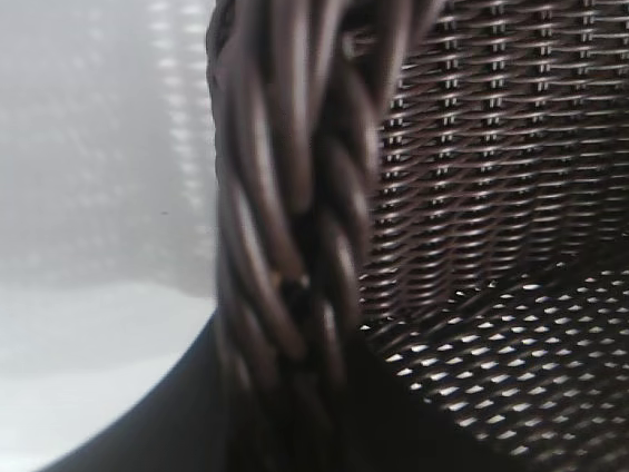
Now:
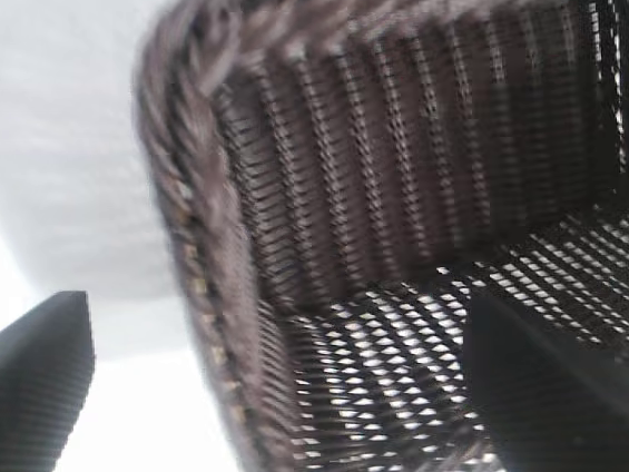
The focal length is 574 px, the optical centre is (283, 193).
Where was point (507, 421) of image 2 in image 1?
on the gripper
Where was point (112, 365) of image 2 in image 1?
[26, 388]
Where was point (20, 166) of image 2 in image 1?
out of view
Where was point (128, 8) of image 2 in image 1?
out of view
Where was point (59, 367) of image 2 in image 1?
on the gripper
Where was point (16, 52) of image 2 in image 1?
out of view
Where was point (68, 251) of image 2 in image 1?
out of view
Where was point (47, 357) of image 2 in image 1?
on the gripper
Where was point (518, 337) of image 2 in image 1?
on the gripper
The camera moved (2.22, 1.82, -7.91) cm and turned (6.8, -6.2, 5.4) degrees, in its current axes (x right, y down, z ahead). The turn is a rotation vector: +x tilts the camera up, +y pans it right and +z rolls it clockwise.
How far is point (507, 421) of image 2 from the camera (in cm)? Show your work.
In image 1: it moves with the camera, so can't triangulate
Depth ≈ 10.6 cm
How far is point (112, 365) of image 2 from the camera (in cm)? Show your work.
In image 1: (26, 388)
Lens distortion: small
With the camera's turn undone = (26, 388) rotated by (-6.8, 6.2, -5.4) degrees = (109, 479)
Shift in y = 479 − 365 = 114 px
Pixels from centre = 479 − 193 = 286 px
Depth = (focal length × move down − pixels from centre × move ahead) ÷ shift = (574 × 1.82 − 286 × (-7.91)) ÷ 114 = (1044.68 − (-2262.26)) ÷ 114 = 3306.94 ÷ 114 = 29.0 cm
